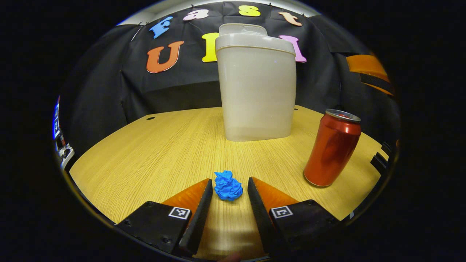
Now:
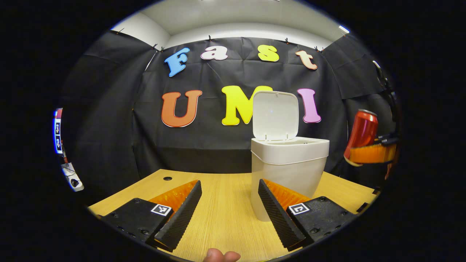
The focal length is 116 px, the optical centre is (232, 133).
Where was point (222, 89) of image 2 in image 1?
[203, 36]
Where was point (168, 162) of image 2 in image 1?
[153, 106]
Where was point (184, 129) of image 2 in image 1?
[167, 72]
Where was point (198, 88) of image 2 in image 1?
[180, 40]
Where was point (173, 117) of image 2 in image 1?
[157, 65]
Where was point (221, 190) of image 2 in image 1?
[197, 117]
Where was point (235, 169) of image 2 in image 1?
[215, 104]
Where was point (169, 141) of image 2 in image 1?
[154, 86]
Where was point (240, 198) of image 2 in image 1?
[213, 121]
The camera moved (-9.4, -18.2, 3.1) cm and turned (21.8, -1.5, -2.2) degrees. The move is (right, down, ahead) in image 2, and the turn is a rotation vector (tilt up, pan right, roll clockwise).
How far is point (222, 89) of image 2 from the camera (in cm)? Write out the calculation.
Same point in image 1: (203, 36)
Lens distortion: too large to triangulate
Estimated depth ≈ 68.4 cm
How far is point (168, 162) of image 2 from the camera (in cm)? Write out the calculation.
Same point in image 1: (153, 106)
Lens distortion: too large to triangulate
Estimated depth ≈ 64.8 cm
